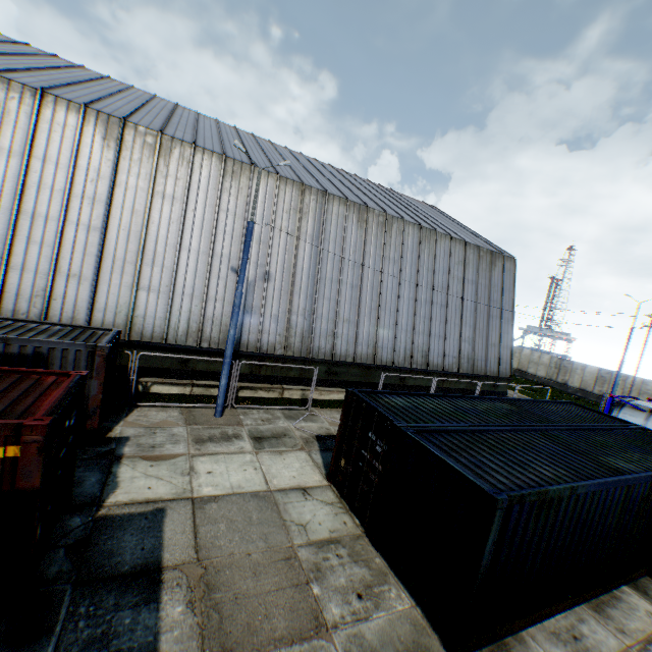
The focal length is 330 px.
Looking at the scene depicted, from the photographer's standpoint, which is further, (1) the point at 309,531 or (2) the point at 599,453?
(2) the point at 599,453

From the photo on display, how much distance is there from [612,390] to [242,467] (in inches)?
1186

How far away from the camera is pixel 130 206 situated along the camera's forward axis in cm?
1444

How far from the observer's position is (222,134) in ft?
69.7

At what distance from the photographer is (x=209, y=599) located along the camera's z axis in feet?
19.0

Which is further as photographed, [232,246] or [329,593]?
[232,246]

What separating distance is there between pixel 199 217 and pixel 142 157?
11.1 feet

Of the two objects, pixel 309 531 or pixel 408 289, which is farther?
pixel 408 289

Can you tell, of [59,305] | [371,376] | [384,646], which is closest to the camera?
[384,646]

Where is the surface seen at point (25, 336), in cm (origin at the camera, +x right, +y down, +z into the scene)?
(-830, 30, 902)

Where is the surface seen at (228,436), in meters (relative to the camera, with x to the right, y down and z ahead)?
(-3.49, 3.97, 11.70)

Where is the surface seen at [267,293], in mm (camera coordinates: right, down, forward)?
(-3066, -1680, 17062)

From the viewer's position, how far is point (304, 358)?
17547 mm

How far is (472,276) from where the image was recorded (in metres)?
24.2

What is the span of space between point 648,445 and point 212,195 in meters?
20.0

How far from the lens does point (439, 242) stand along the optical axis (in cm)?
2283

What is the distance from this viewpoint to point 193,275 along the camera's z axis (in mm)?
15461

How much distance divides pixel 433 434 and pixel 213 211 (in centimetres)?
1416

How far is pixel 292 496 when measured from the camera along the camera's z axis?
9.09 metres

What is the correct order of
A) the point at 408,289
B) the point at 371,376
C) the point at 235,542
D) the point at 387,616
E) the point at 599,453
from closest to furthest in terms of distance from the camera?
the point at 387,616 < the point at 235,542 < the point at 599,453 < the point at 371,376 < the point at 408,289

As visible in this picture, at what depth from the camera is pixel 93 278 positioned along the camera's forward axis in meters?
13.7

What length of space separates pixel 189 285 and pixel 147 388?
4.96m

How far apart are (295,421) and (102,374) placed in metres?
7.55
